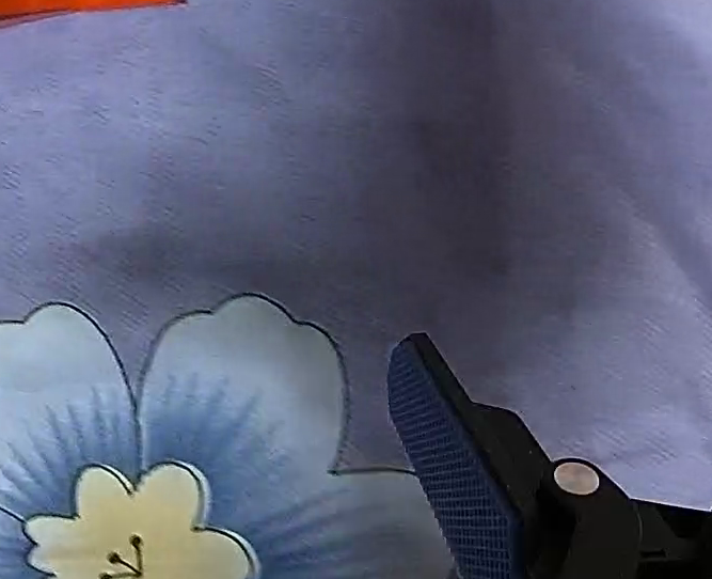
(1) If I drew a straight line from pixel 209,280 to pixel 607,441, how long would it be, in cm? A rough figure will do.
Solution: Approx. 12 cm.
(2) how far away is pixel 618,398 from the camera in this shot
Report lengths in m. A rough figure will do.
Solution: Approx. 0.17 m.
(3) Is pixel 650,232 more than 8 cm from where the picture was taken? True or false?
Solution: True.
